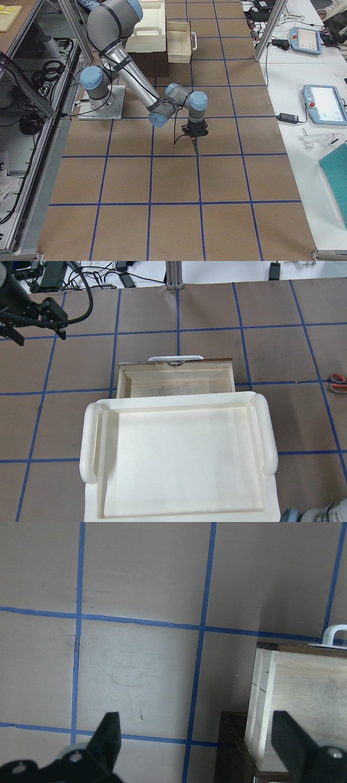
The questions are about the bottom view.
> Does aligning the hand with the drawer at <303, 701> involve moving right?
Yes
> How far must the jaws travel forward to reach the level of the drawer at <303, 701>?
8.6 in
